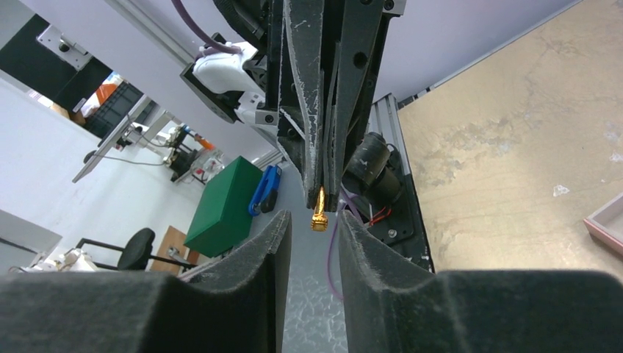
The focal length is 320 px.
Ranking the tiny gold stud located at 319,218 and the spot at pixel 155,212 by depth, the farther comes out as the spot at pixel 155,212.
The camera is separated from the spot at pixel 386,154 by 48.7 cm.
Relative to the spot at pixel 599,262, the spot at pixel 20,141 is further back by 182.3 cm.
